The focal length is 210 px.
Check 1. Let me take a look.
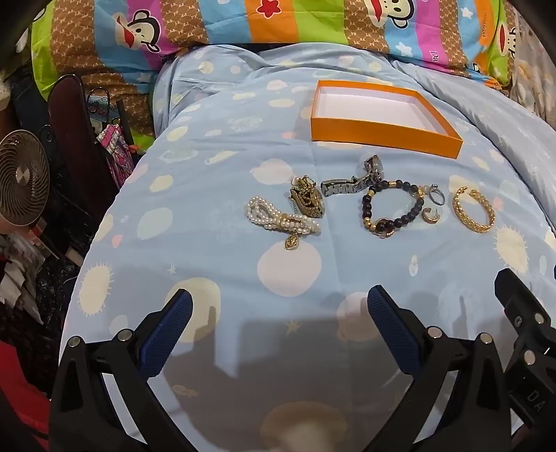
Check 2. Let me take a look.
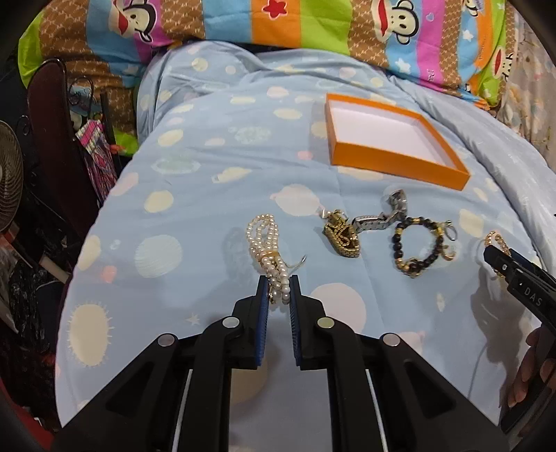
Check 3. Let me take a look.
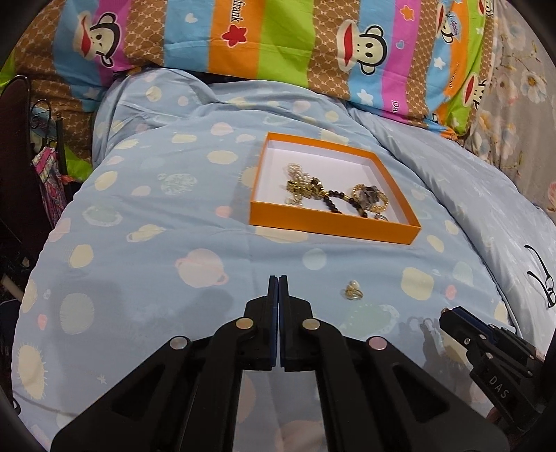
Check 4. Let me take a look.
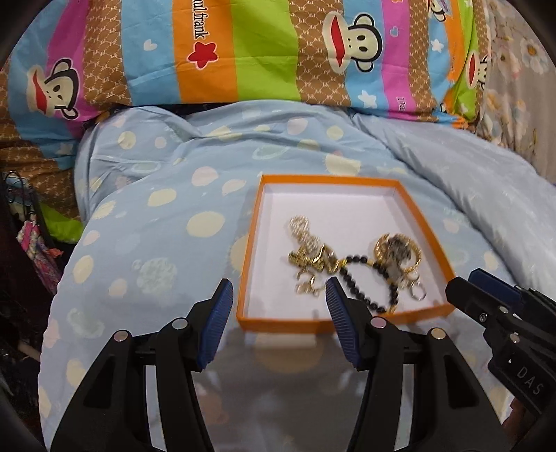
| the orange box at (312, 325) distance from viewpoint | 0.144 meters. |
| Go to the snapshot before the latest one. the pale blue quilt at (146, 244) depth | 0.188 meters. |
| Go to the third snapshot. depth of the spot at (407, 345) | 0.146 meters. |
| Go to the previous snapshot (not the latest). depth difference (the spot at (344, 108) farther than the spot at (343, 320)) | 0.423 meters. |
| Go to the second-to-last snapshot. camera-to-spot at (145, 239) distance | 0.191 meters. |
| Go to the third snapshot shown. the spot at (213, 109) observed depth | 0.470 meters. |
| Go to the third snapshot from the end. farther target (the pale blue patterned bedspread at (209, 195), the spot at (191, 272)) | The pale blue patterned bedspread at (209, 195). |
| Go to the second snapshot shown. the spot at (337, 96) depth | 0.337 meters. |
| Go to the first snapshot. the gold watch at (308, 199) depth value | 0.180 meters. |
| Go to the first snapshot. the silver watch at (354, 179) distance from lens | 0.192 meters. |
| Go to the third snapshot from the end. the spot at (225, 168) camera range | 0.236 meters. |
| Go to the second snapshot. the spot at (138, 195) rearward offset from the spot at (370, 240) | 0.036 meters. |
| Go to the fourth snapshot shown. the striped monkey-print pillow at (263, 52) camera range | 0.369 meters. |
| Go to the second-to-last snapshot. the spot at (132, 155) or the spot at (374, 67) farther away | The spot at (374, 67). |
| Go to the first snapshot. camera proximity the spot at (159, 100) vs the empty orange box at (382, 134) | The empty orange box at (382, 134). |
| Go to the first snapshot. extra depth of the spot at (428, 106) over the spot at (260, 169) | 0.035 meters. |
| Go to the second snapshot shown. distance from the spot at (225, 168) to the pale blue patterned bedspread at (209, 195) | 0.046 meters. |
